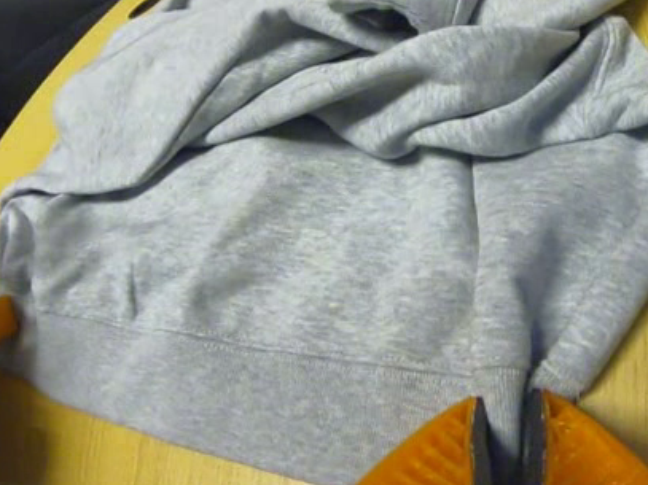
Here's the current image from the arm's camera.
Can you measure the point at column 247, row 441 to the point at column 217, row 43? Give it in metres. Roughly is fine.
approximately 0.22 metres
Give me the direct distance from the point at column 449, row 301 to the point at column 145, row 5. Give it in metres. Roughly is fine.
approximately 0.64 metres
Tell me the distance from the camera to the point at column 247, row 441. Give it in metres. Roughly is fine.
approximately 0.18 metres
